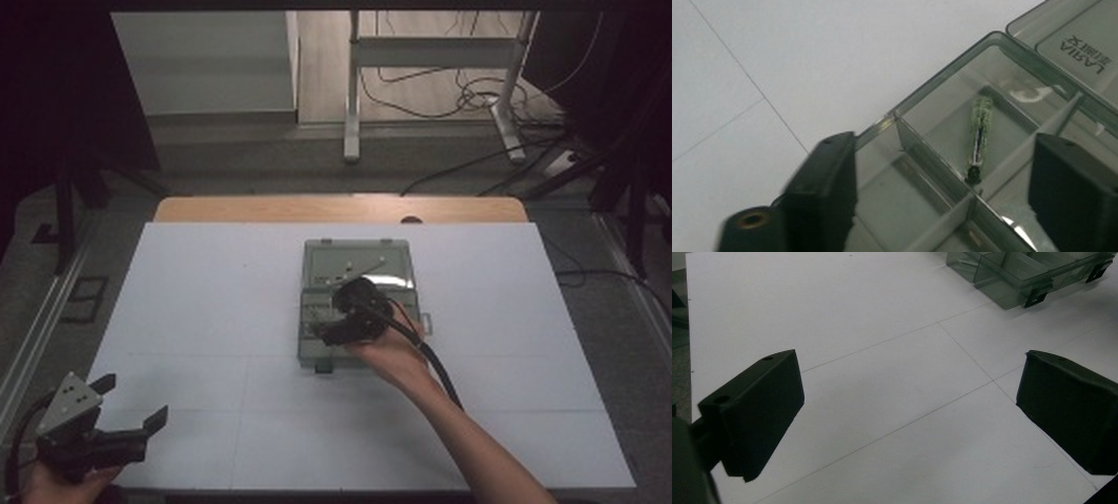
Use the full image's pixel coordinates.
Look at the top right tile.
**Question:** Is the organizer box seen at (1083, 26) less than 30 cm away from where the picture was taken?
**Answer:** Yes

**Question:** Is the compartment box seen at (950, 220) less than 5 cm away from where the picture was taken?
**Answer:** No

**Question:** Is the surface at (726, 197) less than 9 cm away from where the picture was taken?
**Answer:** No

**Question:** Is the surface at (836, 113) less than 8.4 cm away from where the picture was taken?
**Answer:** No

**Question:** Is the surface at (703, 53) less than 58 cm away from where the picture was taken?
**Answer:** Yes

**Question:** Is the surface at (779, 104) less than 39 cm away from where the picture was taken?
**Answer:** Yes

